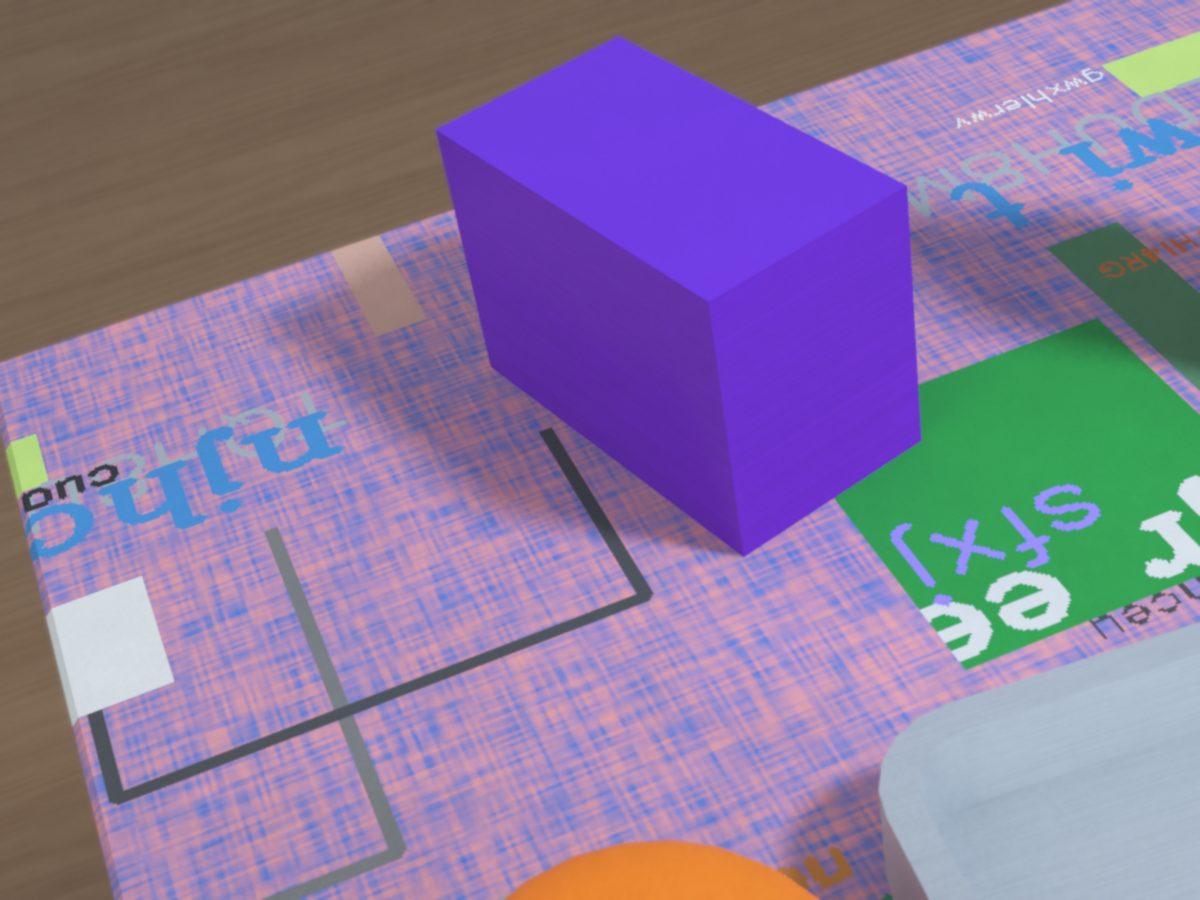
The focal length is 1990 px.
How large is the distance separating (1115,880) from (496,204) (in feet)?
0.68

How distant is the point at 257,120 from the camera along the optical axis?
2243 millimetres

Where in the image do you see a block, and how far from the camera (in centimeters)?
[690, 286], 41.0 centimeters

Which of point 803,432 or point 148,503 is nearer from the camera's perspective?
point 803,432

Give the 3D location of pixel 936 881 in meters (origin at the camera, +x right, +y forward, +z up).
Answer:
(0.059, 0.347, -0.075)

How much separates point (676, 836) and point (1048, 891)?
0.239 feet

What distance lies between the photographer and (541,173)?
452 mm

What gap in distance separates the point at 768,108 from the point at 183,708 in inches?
10.42

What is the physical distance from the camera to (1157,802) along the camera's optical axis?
379mm

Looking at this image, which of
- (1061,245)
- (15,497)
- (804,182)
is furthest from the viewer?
(15,497)

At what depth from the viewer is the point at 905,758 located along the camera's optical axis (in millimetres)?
368

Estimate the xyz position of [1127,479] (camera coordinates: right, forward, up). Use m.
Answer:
(0.120, 0.452, -0.007)

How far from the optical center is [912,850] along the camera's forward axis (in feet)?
1.16

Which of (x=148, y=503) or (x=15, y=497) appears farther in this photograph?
(x=15, y=497)

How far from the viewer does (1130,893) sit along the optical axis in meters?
0.36

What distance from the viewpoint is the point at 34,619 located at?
65.31 inches

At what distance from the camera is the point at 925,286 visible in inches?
20.41

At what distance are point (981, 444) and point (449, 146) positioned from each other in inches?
5.67
